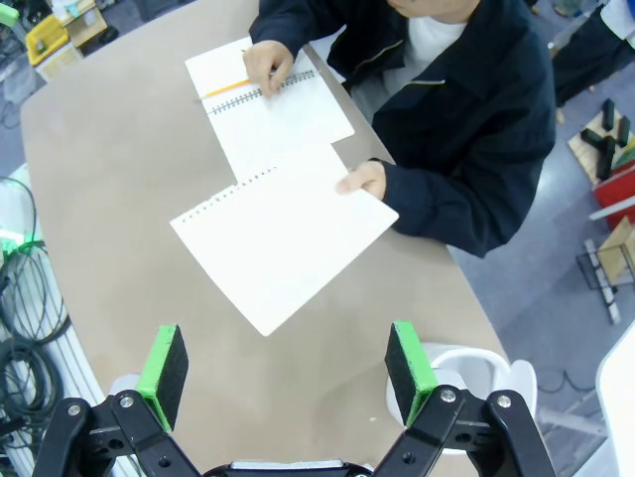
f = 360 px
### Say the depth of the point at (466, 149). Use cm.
The point at (466, 149) has a depth from the camera of 50.6 cm.

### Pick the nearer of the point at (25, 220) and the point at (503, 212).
Of the point at (25, 220) and the point at (503, 212), the lower depth value goes to the point at (503, 212).

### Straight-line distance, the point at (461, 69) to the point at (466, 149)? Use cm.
The vector from the point at (461, 69) to the point at (466, 149) has a length of 12.6 cm.

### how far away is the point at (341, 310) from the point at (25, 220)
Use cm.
The point at (25, 220) and the point at (341, 310) sit about 71.6 cm from each other.

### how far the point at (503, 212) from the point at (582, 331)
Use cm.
The 3D distance between the point at (503, 212) and the point at (582, 331) comes to 155.2 cm.

